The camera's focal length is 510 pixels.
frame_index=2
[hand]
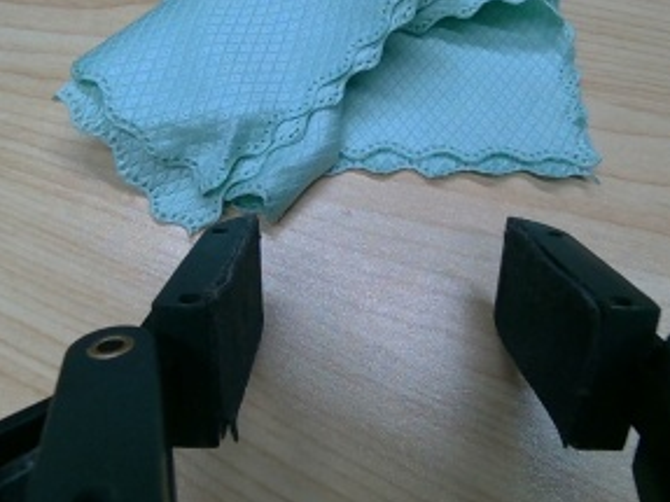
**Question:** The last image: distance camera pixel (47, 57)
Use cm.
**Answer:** 14.7 cm

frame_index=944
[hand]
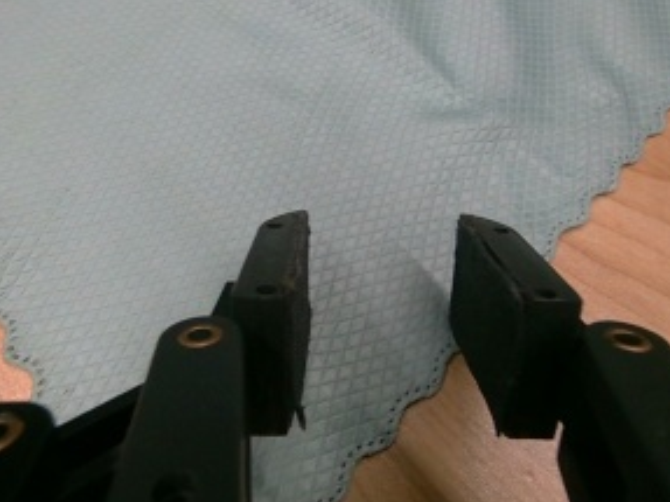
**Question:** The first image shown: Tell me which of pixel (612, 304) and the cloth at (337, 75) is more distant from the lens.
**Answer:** the cloth at (337, 75)

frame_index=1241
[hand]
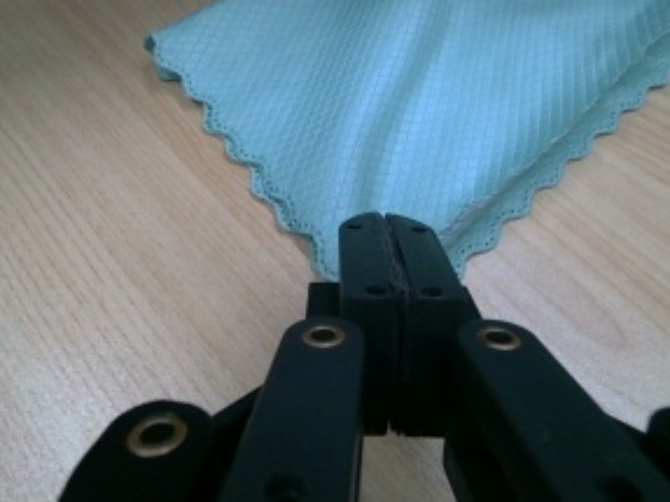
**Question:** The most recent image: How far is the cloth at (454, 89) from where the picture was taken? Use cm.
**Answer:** 15.2 cm

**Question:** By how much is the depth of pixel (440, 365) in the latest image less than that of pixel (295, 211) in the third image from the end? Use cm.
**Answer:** 4.5 cm

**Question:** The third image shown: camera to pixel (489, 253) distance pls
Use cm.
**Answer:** 12.3 cm

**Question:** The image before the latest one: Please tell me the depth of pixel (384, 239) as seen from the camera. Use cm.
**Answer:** 12.0 cm

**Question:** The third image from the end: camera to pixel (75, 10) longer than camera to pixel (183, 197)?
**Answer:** yes

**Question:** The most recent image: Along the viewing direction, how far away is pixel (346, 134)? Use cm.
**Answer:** 14.2 cm

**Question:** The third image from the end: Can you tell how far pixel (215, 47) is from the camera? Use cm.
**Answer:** 12.1 cm

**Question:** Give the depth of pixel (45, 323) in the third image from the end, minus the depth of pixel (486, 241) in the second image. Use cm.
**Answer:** 2.4 cm

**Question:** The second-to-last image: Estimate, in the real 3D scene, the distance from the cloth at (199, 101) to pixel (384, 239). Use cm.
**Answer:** 6.5 cm

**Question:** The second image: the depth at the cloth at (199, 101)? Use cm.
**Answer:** 13.9 cm

